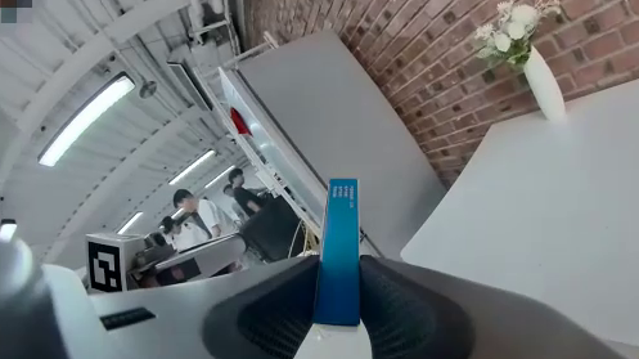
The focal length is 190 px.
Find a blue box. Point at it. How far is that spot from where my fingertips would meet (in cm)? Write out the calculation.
Where the fingertips would meet: at (327, 256), depth ≈ 10.7 cm
Blue box: at (338, 272), depth ≈ 9.9 cm
Forward = object depth - fingertip depth = 9.9 - 10.7 = -0.8 cm
Right of the fingertips ≈ 0.6 cm
Down from the fingertips ≈ 0.6 cm
Straight-line distance = √(forward² + right² + down²) = √((-0.8)² + 0.6² + 0.6²) = 1.2 cm
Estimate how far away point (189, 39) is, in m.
1.62
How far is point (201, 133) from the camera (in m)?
3.67
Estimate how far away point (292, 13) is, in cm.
106.1
